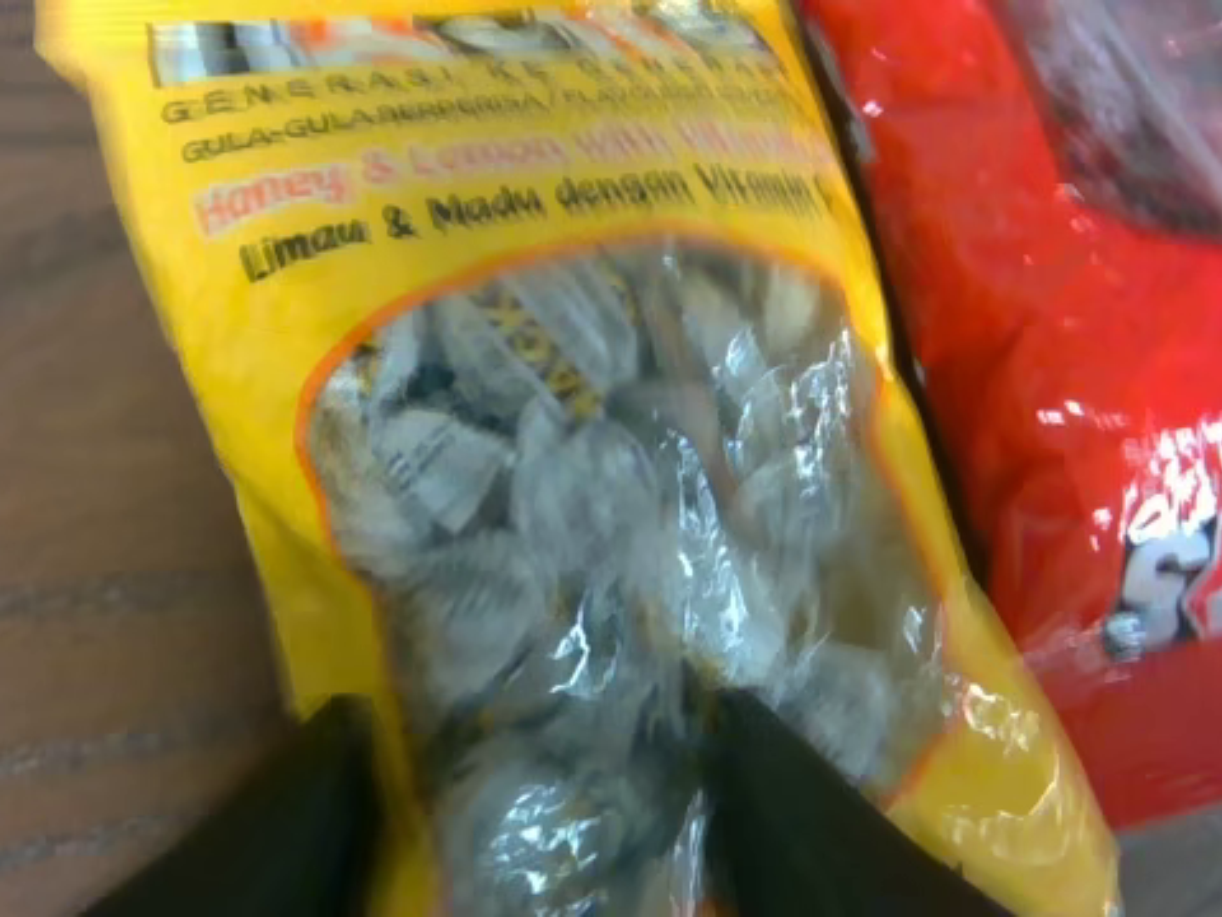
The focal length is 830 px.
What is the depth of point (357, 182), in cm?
9.3
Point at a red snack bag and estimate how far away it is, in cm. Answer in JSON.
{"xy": [1108, 136], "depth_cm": 12.3}
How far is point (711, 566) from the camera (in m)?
0.085
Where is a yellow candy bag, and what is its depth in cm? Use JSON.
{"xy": [492, 207], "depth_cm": 9.6}
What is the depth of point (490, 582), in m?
0.080
